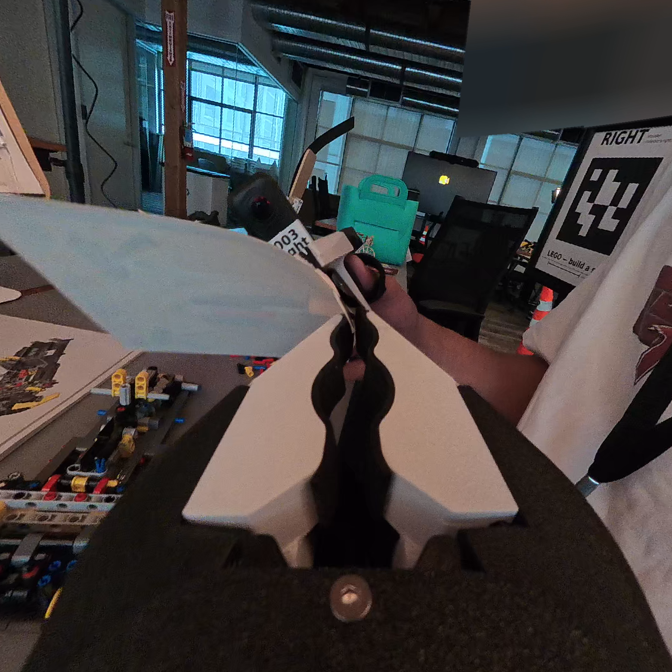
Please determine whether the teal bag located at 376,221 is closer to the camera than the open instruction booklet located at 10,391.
No
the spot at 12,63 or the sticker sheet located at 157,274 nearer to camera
The sticker sheet located at 157,274
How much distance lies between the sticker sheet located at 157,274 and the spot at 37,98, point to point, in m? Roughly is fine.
~5.41 m
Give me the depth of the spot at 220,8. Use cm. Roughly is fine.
~478 cm
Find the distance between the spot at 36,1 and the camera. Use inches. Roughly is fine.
~149 in
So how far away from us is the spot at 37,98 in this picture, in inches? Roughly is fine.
~155 in
